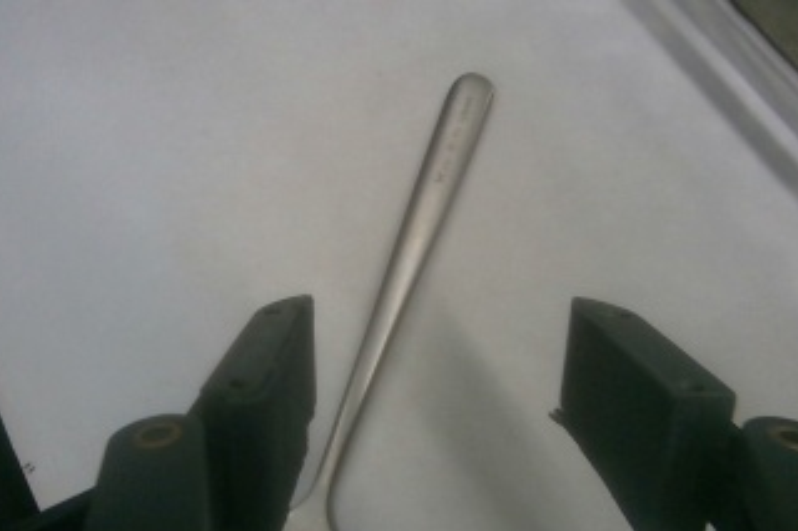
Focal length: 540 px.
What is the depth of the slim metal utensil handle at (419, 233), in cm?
15.5
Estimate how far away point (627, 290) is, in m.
0.149
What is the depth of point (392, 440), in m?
0.144
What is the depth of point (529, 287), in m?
0.150
